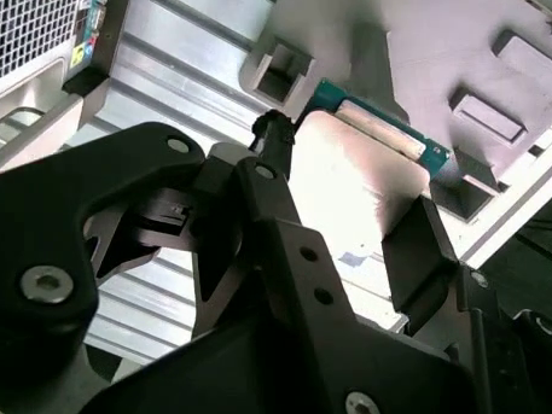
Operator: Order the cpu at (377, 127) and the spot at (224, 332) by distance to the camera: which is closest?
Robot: The spot at (224, 332) is closer to the camera.
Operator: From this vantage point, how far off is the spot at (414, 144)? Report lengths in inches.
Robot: I'd estimate 5.5 inches.
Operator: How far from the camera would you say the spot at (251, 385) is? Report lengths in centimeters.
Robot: Close to 7.0 centimeters.
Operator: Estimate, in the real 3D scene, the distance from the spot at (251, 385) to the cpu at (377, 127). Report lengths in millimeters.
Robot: 91 millimeters
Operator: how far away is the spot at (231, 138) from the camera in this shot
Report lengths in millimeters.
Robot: The camera is 395 millimeters from the spot at (231, 138).
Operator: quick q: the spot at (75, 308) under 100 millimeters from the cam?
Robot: yep
